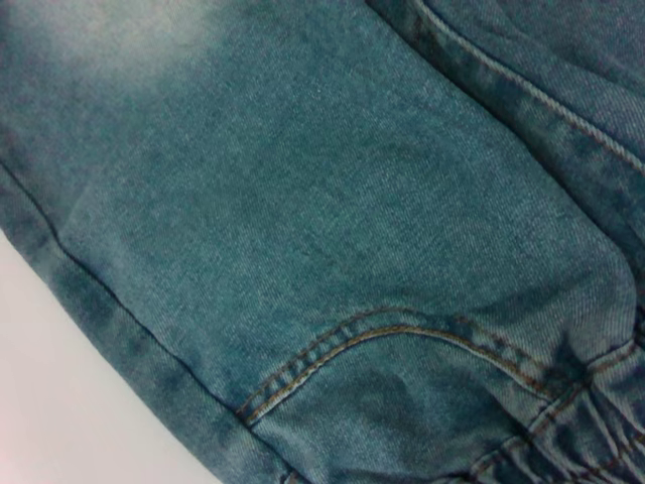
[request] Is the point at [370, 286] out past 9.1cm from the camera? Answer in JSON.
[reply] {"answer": true}
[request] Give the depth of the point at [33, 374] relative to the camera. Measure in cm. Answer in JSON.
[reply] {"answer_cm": 26}
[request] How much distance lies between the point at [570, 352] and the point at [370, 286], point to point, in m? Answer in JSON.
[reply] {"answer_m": 0.07}
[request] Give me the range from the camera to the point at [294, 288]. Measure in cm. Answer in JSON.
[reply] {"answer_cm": 23}
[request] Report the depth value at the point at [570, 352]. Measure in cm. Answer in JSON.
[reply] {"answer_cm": 21}
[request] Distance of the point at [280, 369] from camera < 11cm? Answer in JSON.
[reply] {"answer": false}
